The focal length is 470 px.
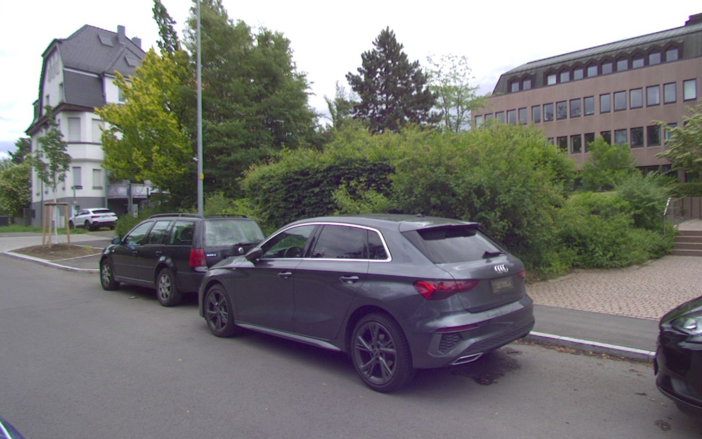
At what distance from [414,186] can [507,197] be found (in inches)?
69.4

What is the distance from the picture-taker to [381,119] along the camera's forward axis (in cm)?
3309

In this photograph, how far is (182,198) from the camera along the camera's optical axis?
2147 centimetres

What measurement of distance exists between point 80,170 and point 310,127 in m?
22.6

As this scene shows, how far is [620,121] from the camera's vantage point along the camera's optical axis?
43.2 meters

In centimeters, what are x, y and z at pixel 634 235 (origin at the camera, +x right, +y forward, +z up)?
(619, 983, -33)

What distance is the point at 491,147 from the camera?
9.08 meters

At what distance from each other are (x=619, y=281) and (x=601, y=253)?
156 cm

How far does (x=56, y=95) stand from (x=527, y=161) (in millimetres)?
41571

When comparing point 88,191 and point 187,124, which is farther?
point 88,191

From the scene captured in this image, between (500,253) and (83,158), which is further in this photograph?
(83,158)

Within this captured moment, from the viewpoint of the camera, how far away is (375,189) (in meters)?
10.6

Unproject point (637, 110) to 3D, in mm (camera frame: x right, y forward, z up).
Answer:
(27033, 42080, 9978)

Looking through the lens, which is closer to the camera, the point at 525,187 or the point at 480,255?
the point at 480,255

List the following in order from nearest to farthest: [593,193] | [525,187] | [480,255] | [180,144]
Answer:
[480,255] < [525,187] < [593,193] < [180,144]

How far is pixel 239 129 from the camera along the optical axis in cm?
1949

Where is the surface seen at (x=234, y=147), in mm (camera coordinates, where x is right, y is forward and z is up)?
(-4787, 19504, 2894)

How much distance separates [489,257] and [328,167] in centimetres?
777

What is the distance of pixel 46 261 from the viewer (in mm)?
15012

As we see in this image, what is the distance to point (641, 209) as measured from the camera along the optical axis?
33.1ft

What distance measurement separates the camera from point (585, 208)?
9.21 meters

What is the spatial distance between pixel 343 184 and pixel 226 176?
35.0 feet

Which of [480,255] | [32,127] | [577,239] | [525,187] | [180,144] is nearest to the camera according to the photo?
[480,255]
